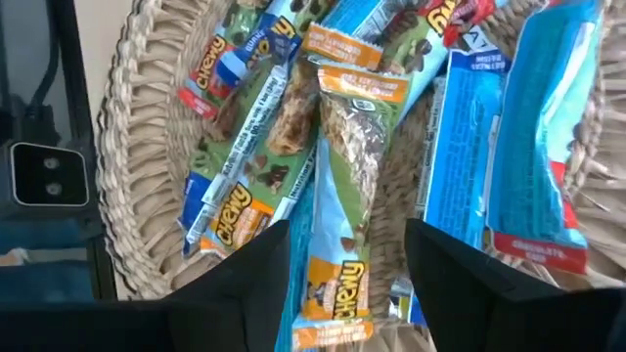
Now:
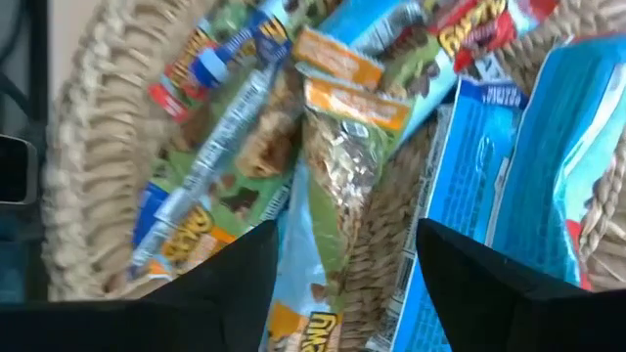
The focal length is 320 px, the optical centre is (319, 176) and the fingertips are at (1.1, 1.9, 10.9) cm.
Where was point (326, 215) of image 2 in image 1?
[347, 179]
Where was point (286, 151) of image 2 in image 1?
[307, 129]
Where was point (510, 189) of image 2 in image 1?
[501, 141]
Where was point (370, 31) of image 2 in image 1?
[367, 20]
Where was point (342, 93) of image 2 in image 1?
[350, 76]
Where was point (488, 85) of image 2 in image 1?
[476, 54]
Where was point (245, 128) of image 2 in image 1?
[269, 115]
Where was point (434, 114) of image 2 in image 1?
[431, 86]
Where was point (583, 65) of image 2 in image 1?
[556, 26]
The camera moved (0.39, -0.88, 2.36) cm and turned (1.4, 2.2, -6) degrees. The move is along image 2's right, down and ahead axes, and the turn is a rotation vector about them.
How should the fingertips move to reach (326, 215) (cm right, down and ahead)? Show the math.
Same point in image 1: (347, 179)
Lens distortion: small
Without the rotation = (347, 179) rotated by (-1.4, -2.2, 6) degrees = (334, 189)
Parallax in y = 189 - 215 = -26 px
Pixels from centre = 189 - 176 = 13 px
Depth = (focal length * move down - pixels from centre * move ahead) / parallax = (320 * (-0.88) - 13 * 2.36) / (-26) = (-281.6 - 30.68) / (-26) = -312.28 / (-26) = 12.0 cm
Right of the camera = (x - centre x) * depth / focal length = (326 - 319) * 12.0 / 320 = 0.3 cm
Down from the camera = (y - centre y) * depth / focal length = (215 - 176) * 12.0 / 320 = 1.5 cm
From the fingertips = (right, down, depth) - fingertips = (0.3, 1.5, 12.0) - (1.1, 1.9, 10.9) = (-0.8, -0.4, 1.1) cm
Between the fingers? maybe
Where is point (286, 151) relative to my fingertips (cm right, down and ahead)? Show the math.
Same point in image 1: (307, 129)
Lens distortion: small
Without the rotation = (307, 129) rotated by (-1.4, -2.2, 6) degrees = (299, 135)
Parallax in y = 135 - 151 = -16 px
Pixels from centre = 135 - 176 = -41 px
Depth = (focal length * move down - pixels from centre * move ahead) / parallax = (320 * (-0.88) - (-41) * 2.36) / (-16) = (-281.6 - (-96.76)) / (-16) = -184.84 / (-16) = 11.6 cm
Right of the camera = (x - centre x) * depth / focal length = (286 - 319) * 11.6 / 320 = -1.2 cm
Down from the camera = (y - centre y) * depth / focal length = (151 - 176) * 11.6 / 320 = -0.9 cm
From the fingertips = (right, down, depth) - fingertips = (-1.2, -0.9, 11.6) - (1.1, 1.9, 10.9) = (-2.3, -2.8, 0.7) cm
Between the fingers? no
